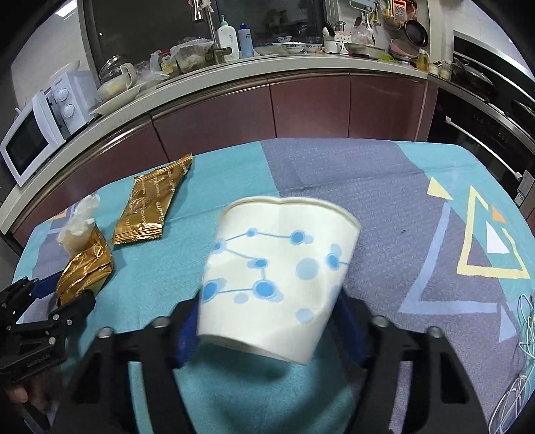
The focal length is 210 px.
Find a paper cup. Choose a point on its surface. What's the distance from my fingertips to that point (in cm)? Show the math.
Where the fingertips would meet: at (271, 288), depth ~ 12.9 cm
Paper cup: at (278, 267), depth ~ 8.8 cm
Forward = object depth - fingertip depth = 8.8 - 12.9 = -4.1 cm
Right of the fingertips ~ 0.3 cm
Down from the fingertips ~ -2.1 cm
Straight-line distance = sqrt(forward**2 + right**2 + down**2) = sqrt((-4.1)**2 + 0.3**2 + (-2.1)**2) = 4.6 cm
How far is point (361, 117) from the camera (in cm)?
70.0
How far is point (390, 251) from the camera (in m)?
0.13
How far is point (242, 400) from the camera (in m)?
0.08
